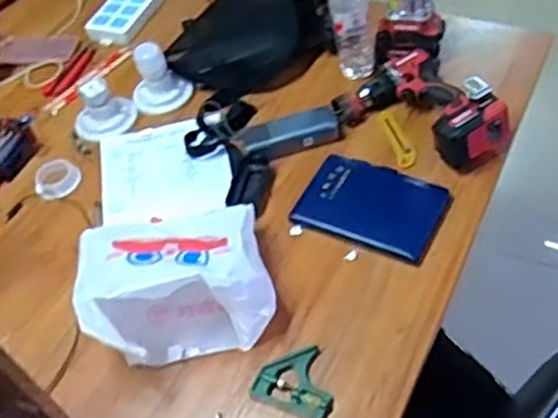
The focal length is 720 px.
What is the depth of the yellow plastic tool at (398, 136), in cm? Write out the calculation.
Opposite edges: (387, 110), (410, 167)
Physical size parallel to the image plane ≈ 10.4 cm
Apparent size = sqrt((410 - 387)^2 + (167 - 110)^2) = 61 px
Distance from the camera = focal length * physical size / apparent size = 720 * 10.4 / 61 = 122.8 cm
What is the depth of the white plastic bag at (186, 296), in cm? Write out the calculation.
Opposite edges: (72, 289), (275, 289)
Physical size parallel to the image plane ≈ 27.9 cm
Apparent size = 275 - 72 = 203 px
Distance from the camera = focal length * physical size / apparent size = 720 * 27.9 / 203 = 99.0 cm
